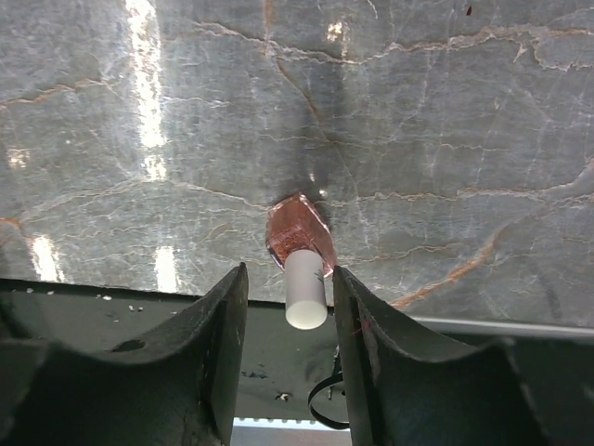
Prompt: Which word should not go in the gap of 'in real life, the white cap at (306, 311) is ___ than the nail polish bottle at (300, 245)', smaller or bigger?
[1] bigger
[2] smaller
Response: [1]

Prompt: Which of the white cap at (306, 311) or the nail polish bottle at (300, 245) would a compact lightbox more easily hold for photographing?
[1] the white cap
[2] the nail polish bottle
Response: [1]

